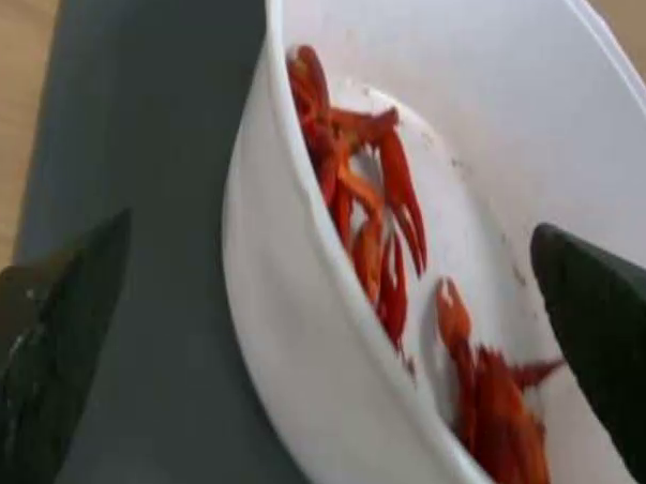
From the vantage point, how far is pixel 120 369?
0.184 metres

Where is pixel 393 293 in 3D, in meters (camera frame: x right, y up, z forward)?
(0.031, -0.017, 0.230)

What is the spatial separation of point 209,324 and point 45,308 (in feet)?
0.404

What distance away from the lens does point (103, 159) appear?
21.0 centimetres

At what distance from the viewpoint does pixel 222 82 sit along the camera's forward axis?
0.850ft

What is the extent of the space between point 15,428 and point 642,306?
0.105m

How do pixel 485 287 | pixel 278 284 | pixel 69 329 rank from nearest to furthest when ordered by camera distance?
1. pixel 69 329
2. pixel 278 284
3. pixel 485 287

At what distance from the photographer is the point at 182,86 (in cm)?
24.6

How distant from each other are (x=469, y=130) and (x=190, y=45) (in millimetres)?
156

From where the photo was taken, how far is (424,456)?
12.6cm

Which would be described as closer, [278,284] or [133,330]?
[278,284]

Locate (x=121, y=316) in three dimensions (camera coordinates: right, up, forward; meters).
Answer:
(-0.076, -0.021, 0.191)

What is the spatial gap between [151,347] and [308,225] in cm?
9.4

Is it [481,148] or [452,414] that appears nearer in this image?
[452,414]

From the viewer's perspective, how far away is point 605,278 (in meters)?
0.103

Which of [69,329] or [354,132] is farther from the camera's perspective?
[354,132]

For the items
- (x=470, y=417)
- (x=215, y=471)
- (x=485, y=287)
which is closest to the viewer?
(x=215, y=471)

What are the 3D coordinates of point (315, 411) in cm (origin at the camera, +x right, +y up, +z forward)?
(-0.3, -4.0, 16.5)

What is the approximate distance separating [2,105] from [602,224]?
0.283m

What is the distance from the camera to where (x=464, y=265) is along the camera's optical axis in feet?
0.948

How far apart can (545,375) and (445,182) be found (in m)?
0.092

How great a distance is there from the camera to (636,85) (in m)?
0.269

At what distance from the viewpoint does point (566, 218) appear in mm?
285
